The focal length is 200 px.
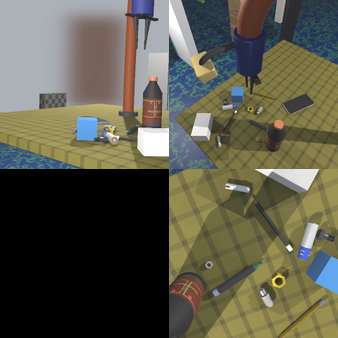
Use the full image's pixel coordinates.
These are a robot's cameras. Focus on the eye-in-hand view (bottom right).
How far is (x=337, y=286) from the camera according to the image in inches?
14.53

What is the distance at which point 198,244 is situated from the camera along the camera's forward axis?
39.0 cm

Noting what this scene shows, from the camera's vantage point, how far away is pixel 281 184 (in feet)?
1.230

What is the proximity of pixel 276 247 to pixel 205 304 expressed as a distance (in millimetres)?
191

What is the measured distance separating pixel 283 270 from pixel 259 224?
0.108 meters

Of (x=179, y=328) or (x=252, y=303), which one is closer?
(x=179, y=328)

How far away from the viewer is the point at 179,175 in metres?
0.360

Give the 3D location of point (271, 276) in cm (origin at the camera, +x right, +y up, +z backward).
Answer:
(3.6, -4.7, -41.5)

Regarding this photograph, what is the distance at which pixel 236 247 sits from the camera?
15.62 inches

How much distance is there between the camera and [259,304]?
1.403 ft

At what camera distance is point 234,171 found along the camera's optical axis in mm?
364

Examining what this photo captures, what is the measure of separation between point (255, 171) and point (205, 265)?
0.663ft

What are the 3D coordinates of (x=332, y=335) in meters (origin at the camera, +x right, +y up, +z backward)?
(0.176, -0.185, -0.455)

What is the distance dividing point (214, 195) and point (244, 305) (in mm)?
232

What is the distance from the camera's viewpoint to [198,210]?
1.233 ft
